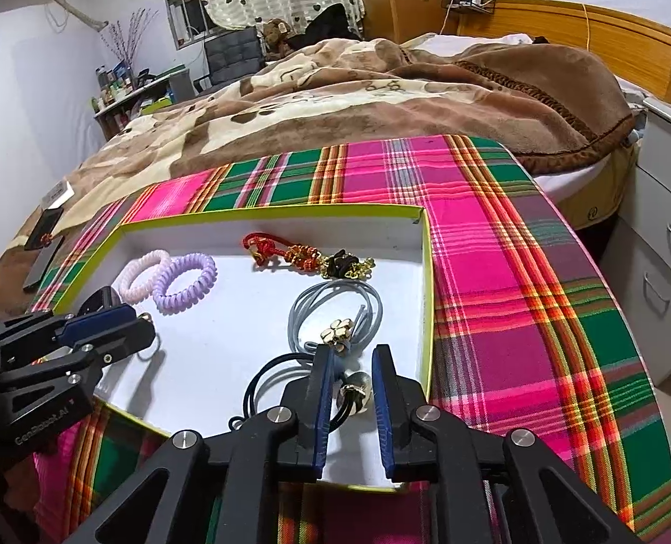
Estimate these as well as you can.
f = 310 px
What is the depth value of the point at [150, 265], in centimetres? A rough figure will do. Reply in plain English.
The range from the camera to the point at [150, 265] is 24 centimetres.

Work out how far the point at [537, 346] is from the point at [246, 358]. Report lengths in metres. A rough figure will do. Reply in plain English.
The distance from the point at [537, 346] to the point at [246, 358] is 0.16 metres.

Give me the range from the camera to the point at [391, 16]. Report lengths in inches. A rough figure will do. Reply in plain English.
Looking through the camera, the point at [391, 16] is about 54 inches away.

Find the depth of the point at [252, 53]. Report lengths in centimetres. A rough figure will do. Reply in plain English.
The point at [252, 53] appears at a camera distance of 188 centimetres.

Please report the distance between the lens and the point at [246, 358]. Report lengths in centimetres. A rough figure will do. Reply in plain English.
Seen from the camera, the point at [246, 358] lies at a depth of 16 centimetres.

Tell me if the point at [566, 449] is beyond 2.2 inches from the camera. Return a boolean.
True

